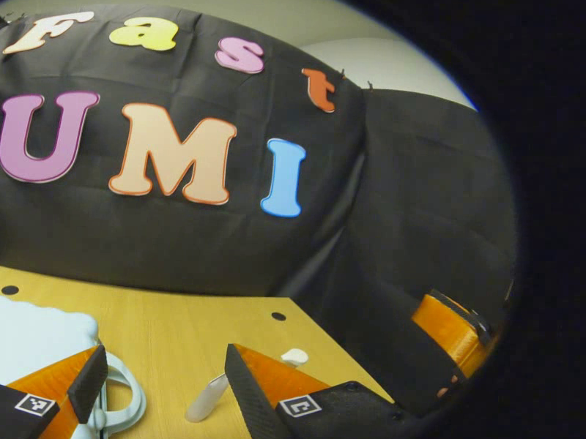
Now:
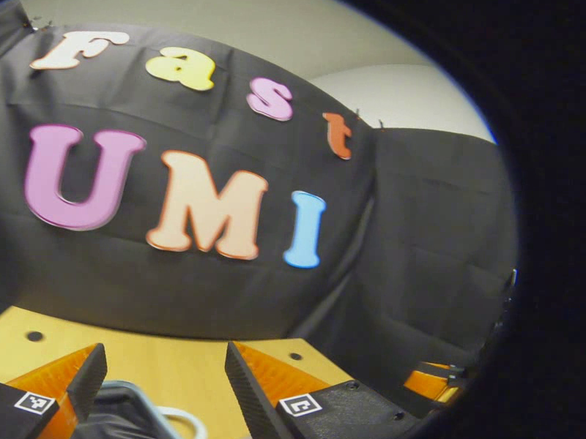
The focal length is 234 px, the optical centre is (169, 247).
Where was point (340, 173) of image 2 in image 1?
[324, 126]
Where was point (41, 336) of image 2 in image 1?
[16, 289]
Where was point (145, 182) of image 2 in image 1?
[108, 135]
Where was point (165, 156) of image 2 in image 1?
[125, 108]
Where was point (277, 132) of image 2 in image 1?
[248, 84]
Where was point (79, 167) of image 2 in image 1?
[43, 127]
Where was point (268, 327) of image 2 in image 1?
[250, 282]
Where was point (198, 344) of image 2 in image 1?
[172, 298]
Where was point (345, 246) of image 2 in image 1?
[333, 199]
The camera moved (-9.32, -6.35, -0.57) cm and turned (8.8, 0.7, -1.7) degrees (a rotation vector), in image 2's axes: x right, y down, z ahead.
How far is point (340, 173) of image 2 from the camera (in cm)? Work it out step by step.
Match in image 1: (324, 126)
Lens distortion: too large to triangulate
Depth by eye ≈ 63.6 cm
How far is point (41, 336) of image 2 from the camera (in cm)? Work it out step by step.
Match in image 1: (16, 289)
Lens distortion: too large to triangulate
Depth by eye ≈ 53.5 cm
